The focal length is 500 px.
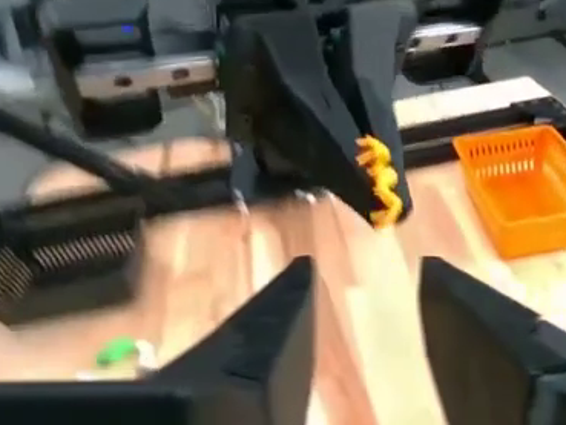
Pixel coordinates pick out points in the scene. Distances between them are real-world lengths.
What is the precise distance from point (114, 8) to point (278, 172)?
461 millimetres

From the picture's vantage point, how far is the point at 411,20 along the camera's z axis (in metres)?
0.185

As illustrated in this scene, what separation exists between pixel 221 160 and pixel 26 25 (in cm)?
225.7

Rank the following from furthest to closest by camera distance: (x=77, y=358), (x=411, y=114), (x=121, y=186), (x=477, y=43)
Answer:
(x=411, y=114) > (x=121, y=186) > (x=77, y=358) > (x=477, y=43)

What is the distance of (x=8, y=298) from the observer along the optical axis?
49.8 cm

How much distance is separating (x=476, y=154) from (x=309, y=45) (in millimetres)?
433

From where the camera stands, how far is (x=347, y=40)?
17.7 centimetres

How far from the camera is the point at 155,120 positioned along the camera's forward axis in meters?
0.204

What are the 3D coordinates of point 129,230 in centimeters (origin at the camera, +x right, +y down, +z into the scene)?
(-17.3, 2.0, 58.4)

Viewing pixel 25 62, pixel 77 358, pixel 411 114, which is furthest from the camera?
pixel 25 62

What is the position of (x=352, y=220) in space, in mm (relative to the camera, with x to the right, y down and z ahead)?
(79, 8, 557)

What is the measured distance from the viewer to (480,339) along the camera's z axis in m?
0.071

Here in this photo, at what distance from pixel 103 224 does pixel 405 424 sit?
1.297 feet

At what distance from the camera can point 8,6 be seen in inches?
92.09

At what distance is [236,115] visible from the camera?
0.192m

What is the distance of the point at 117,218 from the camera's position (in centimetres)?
58.5

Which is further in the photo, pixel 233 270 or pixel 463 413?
pixel 233 270

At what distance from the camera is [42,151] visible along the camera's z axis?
57.0 centimetres

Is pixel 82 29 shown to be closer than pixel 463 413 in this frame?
No

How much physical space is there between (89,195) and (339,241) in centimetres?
32.7

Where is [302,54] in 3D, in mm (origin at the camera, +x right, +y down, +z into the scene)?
(7, -54, 169)

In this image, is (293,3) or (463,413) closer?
(463,413)

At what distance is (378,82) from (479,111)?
570mm
